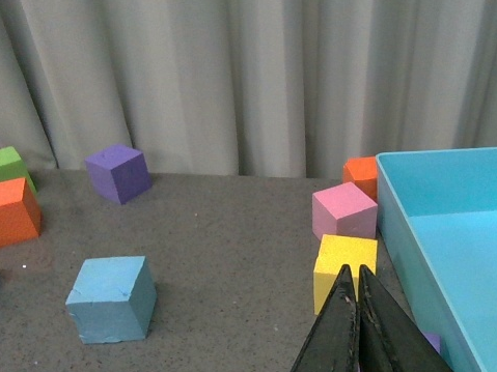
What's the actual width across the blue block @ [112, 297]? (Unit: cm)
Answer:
8.7 centimeters.
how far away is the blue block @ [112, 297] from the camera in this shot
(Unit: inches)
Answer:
14.7 inches.
